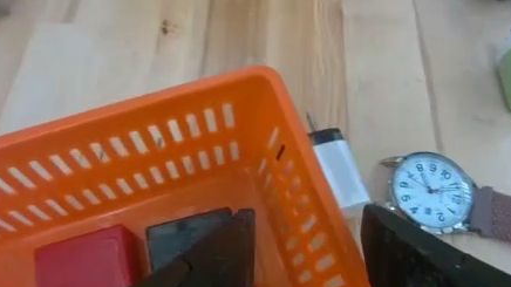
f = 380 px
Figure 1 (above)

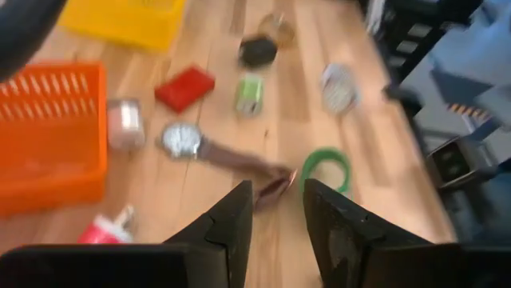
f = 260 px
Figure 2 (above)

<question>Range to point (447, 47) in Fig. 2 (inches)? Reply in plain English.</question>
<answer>That's 79.1 in.</answer>
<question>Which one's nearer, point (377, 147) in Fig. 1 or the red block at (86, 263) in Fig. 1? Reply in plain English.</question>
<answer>the red block at (86, 263) in Fig. 1</answer>
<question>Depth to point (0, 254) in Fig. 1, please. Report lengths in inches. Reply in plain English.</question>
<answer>It's roughly 6.4 in from the lens.</answer>
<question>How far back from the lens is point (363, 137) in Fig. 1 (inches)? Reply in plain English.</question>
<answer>7.5 in.</answer>
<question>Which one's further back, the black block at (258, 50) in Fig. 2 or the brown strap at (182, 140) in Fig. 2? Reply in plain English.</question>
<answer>The black block is further.</answer>
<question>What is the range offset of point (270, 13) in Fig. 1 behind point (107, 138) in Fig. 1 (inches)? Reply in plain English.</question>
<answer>It's 3.5 in deeper.</answer>
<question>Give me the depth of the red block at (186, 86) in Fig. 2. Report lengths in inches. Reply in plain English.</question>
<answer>I'd say 11.1 in.</answer>
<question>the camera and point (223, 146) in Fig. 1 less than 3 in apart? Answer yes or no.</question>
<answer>No.</answer>
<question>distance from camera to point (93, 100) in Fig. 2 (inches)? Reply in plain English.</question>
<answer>It's about 9.1 in away.</answer>
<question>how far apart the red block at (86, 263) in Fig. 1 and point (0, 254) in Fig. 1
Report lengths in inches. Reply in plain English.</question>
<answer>Roughly 1.9 in.</answer>
